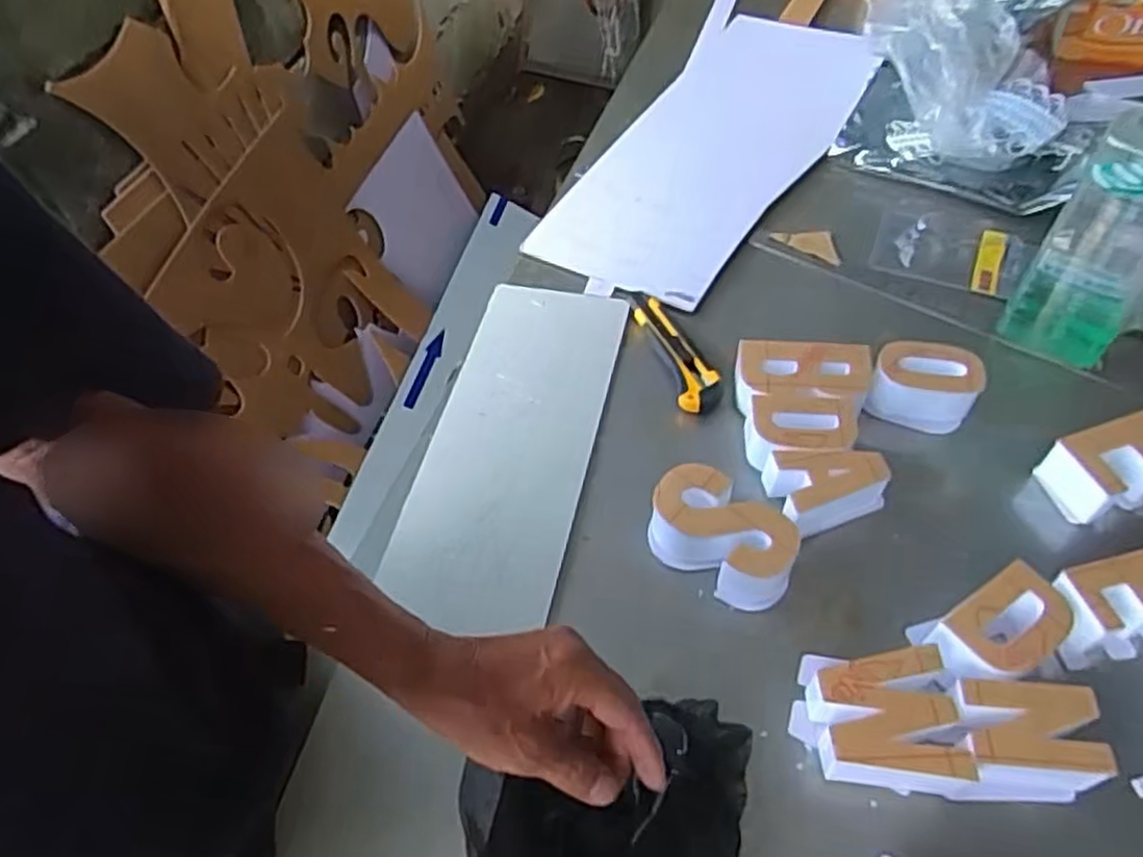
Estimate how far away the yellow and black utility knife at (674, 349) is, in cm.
73.3
